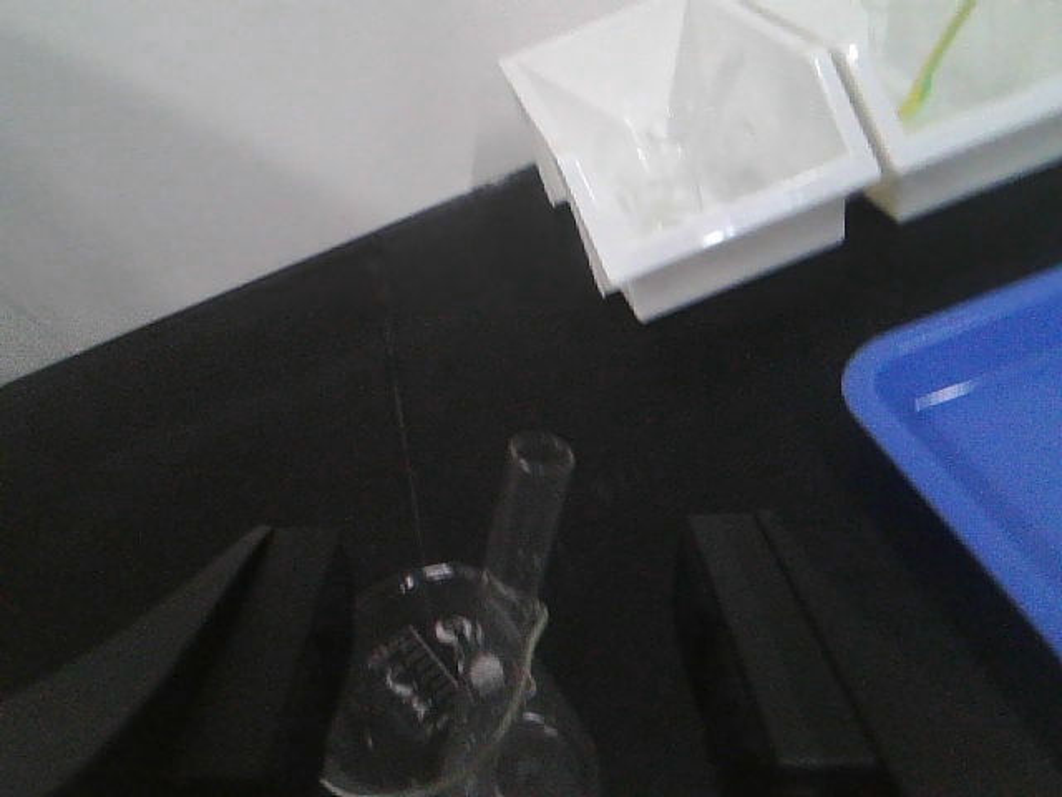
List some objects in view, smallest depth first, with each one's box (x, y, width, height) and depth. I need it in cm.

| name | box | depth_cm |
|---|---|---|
| blue plastic tray | [843, 266, 219, 393] | 38.1 |
| white plastic bin | [747, 0, 315, 221] | 43.8 |
| white plastic bin | [503, 0, 376, 320] | 59.5 |

